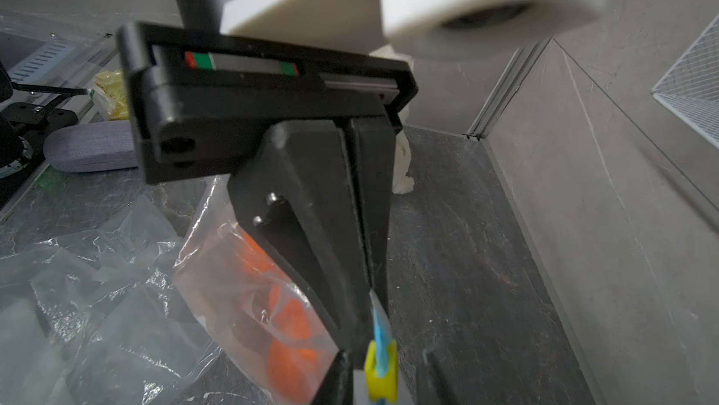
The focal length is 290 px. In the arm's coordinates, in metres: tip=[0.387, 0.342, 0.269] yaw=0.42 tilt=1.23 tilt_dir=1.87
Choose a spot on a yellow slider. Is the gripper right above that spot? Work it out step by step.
Yellow slider: pixel (382, 370)
Going straight down, the gripper lands at: (392, 362)
Error right in the picture ≈ -0.006 m
Error up in the picture ≈ -0.005 m
Picture right, in the arm's axes = (cos(yaw), sin(yaw)) = (cos(0.42), sin(0.42)) = (0.913, 0.408)
Picture up, in the arm's axes = (-sin(yaw), cos(yaw)) = (-0.408, 0.913)
Move = error right * picture right + error up * picture up = -0.006 * (0.913, 0.408) + (-0.005) * (-0.408, 0.913) = (-0.003, -0.007) m
New position = tip + move = (0.387, 0.342) + (-0.003, -0.007) = (0.384, 0.335) m
Length of the move = sqrt((-0.003)^2 + (-0.007)^2) = 0.008 m
Lined up (within 0.02 m)? 0.008 < 0.02, so yes
